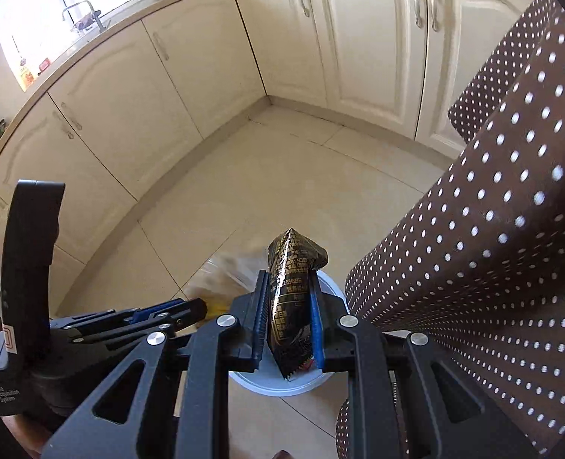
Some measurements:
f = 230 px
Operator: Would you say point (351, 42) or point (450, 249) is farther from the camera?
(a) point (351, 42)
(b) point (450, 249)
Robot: a
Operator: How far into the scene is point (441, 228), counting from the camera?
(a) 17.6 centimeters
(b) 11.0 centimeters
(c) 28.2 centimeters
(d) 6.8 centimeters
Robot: b
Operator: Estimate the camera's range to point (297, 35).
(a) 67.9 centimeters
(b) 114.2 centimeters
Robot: a
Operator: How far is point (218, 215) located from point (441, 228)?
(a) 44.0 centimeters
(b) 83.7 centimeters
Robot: b
